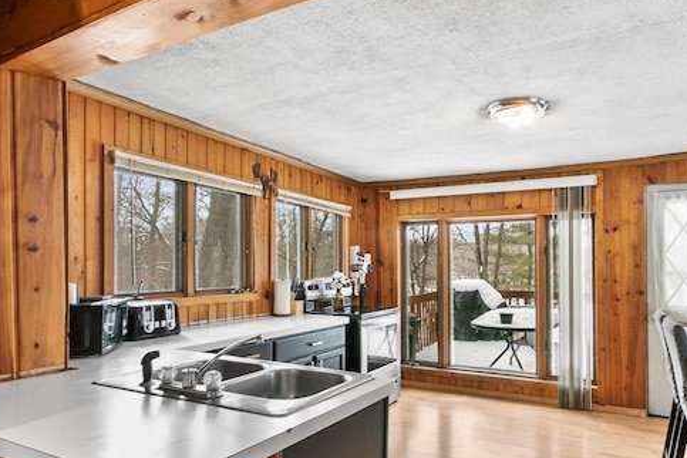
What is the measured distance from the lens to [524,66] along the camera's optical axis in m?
2.24

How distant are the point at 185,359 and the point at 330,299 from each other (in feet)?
7.87

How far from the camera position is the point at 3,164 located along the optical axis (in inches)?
70.0

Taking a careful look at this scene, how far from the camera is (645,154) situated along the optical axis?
12.7 ft

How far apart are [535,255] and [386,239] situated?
158 centimetres

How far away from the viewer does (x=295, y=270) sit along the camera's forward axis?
432 centimetres

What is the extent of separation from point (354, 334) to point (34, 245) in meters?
2.58

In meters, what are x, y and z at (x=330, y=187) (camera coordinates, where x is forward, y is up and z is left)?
(4.88, 0.41, 0.11)

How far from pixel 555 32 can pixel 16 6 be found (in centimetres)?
192

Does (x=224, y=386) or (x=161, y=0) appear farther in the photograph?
(x=224, y=386)

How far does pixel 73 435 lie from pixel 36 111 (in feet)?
3.98

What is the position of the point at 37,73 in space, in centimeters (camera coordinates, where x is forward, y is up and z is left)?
(187, 55, 107)

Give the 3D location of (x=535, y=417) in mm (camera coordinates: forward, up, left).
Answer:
(3968, -1603, -1633)

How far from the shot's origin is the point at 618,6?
171 cm

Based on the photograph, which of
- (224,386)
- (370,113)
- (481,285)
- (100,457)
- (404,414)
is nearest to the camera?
(100,457)

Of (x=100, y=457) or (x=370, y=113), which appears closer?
(x=100, y=457)

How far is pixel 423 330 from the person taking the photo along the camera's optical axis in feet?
17.1

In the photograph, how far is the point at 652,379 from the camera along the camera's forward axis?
3882 mm

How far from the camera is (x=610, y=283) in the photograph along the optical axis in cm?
412

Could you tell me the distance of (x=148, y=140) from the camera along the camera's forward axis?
312cm

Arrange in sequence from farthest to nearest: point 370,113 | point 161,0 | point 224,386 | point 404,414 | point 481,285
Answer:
point 481,285 → point 404,414 → point 370,113 → point 224,386 → point 161,0

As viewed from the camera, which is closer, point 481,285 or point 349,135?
point 349,135

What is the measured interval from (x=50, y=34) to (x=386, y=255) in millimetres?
4042
